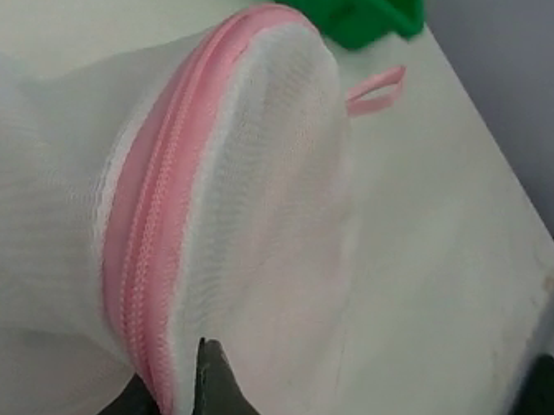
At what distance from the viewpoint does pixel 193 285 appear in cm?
11.5

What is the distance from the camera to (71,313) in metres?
0.131

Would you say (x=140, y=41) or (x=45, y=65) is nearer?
(x=45, y=65)

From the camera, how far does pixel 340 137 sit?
17.8 cm

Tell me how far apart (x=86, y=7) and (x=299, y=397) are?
29.0 cm

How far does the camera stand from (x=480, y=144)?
0.666m

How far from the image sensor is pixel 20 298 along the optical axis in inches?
5.81

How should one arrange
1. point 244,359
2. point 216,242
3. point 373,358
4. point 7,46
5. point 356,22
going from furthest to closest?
point 356,22 > point 373,358 > point 7,46 > point 244,359 > point 216,242

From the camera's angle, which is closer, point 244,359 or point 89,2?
point 244,359

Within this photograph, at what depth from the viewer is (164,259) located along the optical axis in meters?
0.105

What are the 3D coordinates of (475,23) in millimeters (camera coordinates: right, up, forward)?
(208, 193, 701)

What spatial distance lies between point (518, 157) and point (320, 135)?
2.080ft

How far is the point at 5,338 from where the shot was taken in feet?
0.528

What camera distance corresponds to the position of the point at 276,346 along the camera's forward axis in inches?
7.08

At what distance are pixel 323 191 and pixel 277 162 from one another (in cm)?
3.1

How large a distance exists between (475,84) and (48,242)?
67.1cm

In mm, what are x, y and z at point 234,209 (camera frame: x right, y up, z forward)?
(-9, -1, 136)
